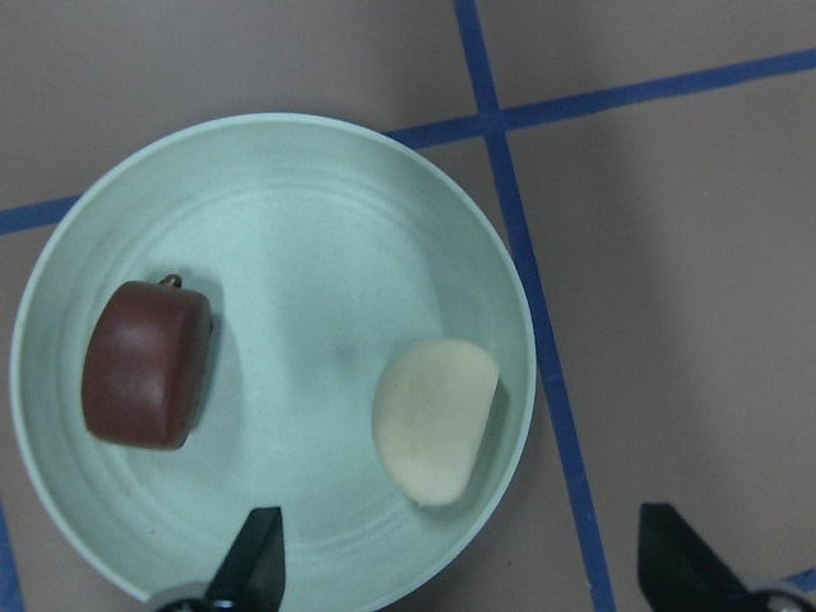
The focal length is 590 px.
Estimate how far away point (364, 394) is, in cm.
25.2
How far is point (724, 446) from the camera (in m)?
0.271
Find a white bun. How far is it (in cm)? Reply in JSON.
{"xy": [436, 418], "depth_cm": 21.8}
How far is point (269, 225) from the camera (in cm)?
25.0
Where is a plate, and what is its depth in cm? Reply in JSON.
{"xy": [319, 242], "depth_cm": 25.2}
